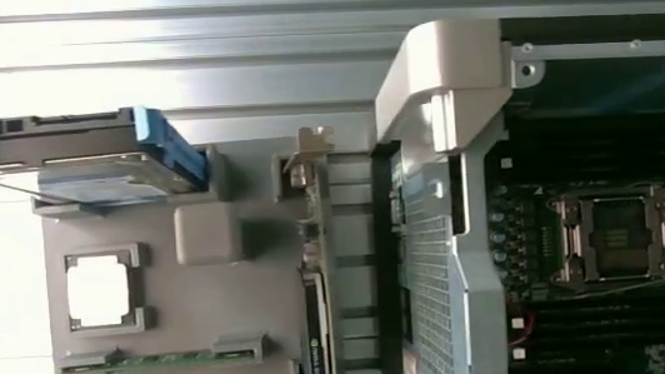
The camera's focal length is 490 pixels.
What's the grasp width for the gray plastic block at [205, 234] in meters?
0.031 meters

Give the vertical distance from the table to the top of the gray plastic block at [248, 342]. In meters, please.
0.029 meters

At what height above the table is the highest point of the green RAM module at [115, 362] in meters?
0.032 meters

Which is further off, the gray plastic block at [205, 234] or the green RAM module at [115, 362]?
the green RAM module

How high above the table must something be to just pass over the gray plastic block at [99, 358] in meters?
0.032 meters

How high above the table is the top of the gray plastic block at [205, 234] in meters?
0.145 meters

